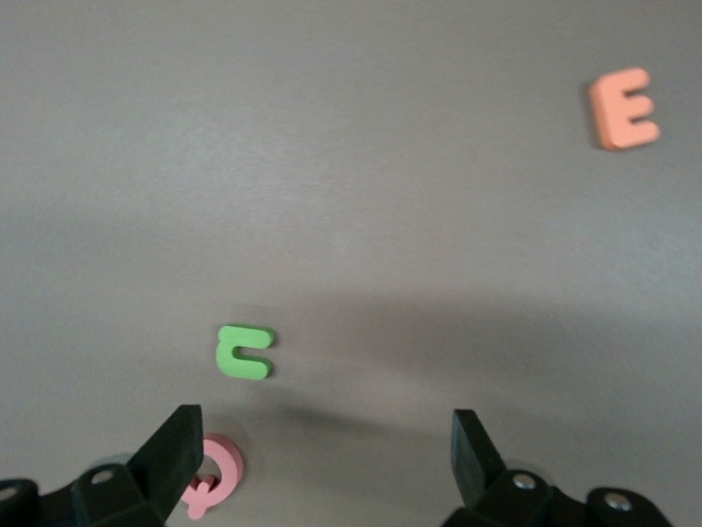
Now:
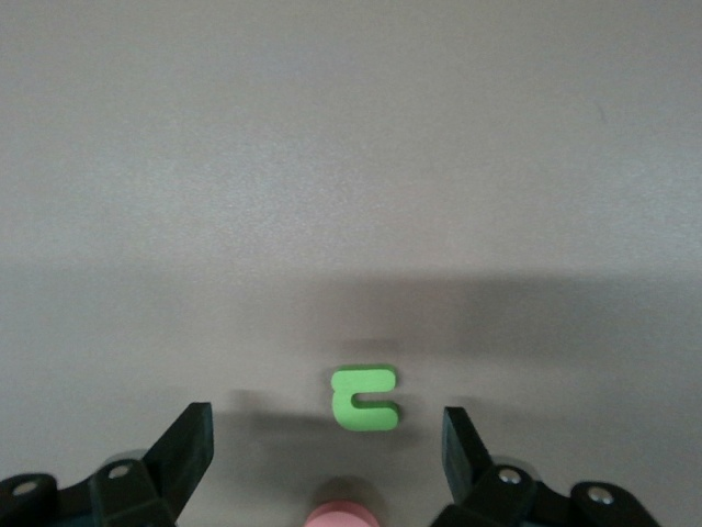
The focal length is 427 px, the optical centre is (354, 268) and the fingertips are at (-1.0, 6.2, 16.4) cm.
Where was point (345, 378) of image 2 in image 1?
[230, 332]
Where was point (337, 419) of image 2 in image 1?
[218, 365]
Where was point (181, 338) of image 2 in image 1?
[103, 279]
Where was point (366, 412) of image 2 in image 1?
[243, 362]
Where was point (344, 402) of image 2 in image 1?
[226, 352]
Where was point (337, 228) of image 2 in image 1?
[246, 210]
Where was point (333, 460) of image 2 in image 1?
[211, 398]
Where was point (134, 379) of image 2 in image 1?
[58, 307]
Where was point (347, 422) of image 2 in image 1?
[225, 368]
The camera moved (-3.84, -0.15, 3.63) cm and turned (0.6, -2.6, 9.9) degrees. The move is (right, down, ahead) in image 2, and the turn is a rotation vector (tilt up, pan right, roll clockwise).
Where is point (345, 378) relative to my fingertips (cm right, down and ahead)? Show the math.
In image 1: (230, 332)
Lens distortion: small
With the camera's turn undone = (230, 332) rotated by (-0.6, 2.6, -9.9) degrees = (263, 354)
Parallax in x = 263 - 345 = -82 px
Pixels from centre = 263 - 354 = -91 px
Depth = (focal length * move right - pixels from centre * move ahead) / parallax = (427 * (-3.84) - (-91) * 3.63) / (-82) = (-1639.68 - (-330.33)) / (-82) = -1309.35 / (-82) = 16.0 cm
Right of the camera = (x - centre x) * depth / focal length = (345 - 354) * 16.0 / 427 = -0.3 cm
Down from the camera = (y - centre y) * depth / focal length = (378 - 268) * 16.0 / 427 = 4.1 cm
Offset = (right, down, depth) - fingertips = (-0.3, 4.1, 16.0) - (-1.0, 6.2, 16.4) = (0.7, -2.1, -0.4) cm
Between the fingers? no
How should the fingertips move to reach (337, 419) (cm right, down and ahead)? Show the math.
In image 1: (218, 365)
Lens distortion: small
With the camera's turn undone = (218, 365) rotated by (-0.6, 2.6, -9.9) degrees = (257, 389)
Parallax in x = 257 - 337 = -80 px
Pixels from centre = 257 - 354 = -97 px
Depth = (focal length * move right - pixels from centre * move ahead) / parallax = (427 * (-3.84) - (-97) * 3.63) / (-80) = (-1639.68 - (-352.11)) / (-80) = -1287.57 / (-80) = 16.1 cm
Right of the camera = (x - centre x) * depth / focal length = (337 - 354) * 16.1 / 427 = -0.6 cm
Down from the camera = (y - centre y) * depth / focal length = (419 - 268) * 16.1 / 427 = 5.7 cm
Offset = (right, down, depth) - fingertips = (-0.6, 5.7, 16.1) - (-1.0, 6.2, 16.4) = (0.4, -0.5, -0.3) cm
Between the fingers? yes
